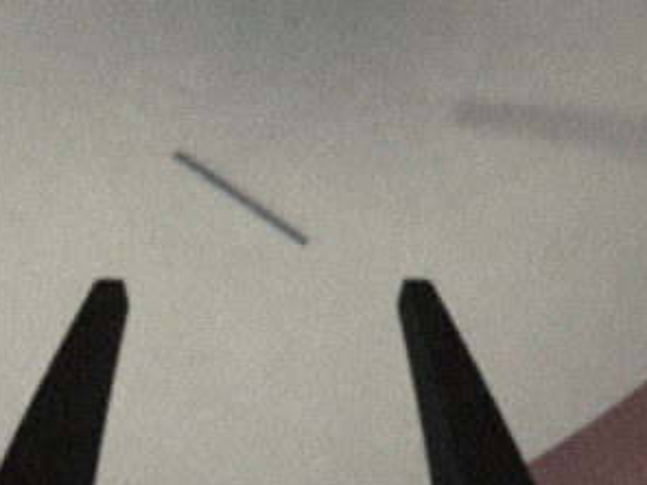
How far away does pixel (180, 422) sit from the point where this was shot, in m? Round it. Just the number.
0.31

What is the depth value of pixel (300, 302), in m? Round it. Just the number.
0.24

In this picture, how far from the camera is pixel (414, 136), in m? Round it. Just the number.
0.19

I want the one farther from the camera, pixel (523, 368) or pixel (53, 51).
pixel (523, 368)

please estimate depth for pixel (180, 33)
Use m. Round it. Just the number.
0.15

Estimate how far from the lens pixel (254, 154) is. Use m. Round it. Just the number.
0.19

